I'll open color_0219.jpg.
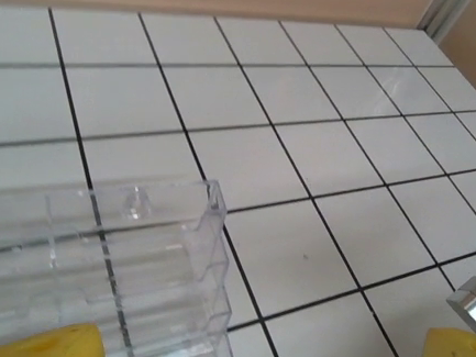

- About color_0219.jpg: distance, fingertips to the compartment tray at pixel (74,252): 26.5 cm
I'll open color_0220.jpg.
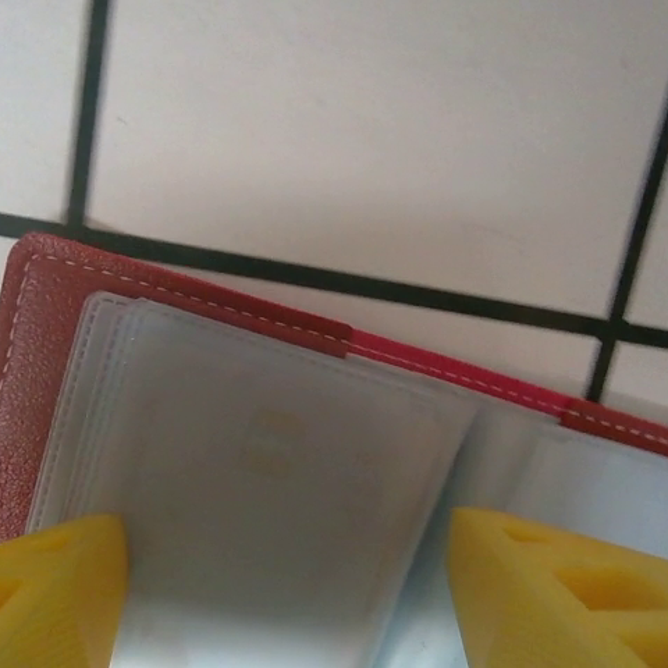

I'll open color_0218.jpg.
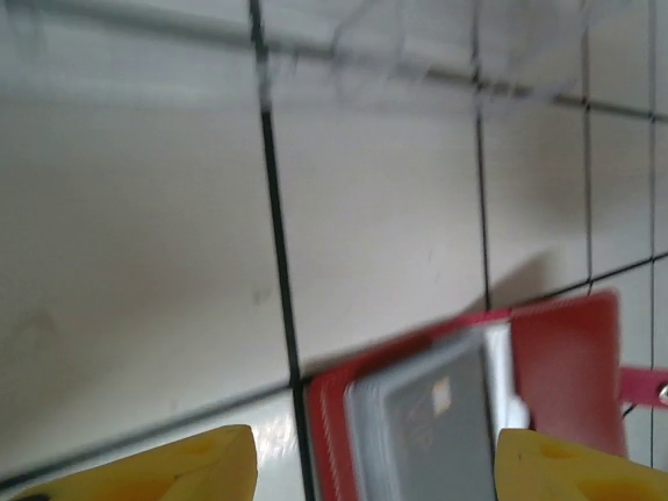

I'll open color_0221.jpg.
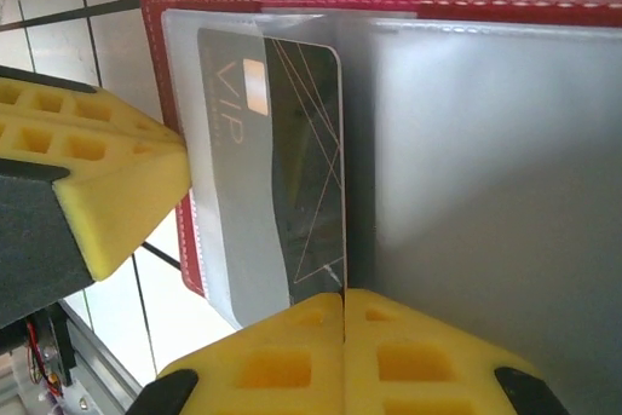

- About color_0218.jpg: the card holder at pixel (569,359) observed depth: 20.6 cm
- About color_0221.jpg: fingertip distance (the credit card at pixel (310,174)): 2.9 cm
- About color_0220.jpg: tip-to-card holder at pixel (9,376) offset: left 4.8 cm, up 2.5 cm, forward 1.3 cm
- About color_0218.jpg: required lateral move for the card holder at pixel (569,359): right
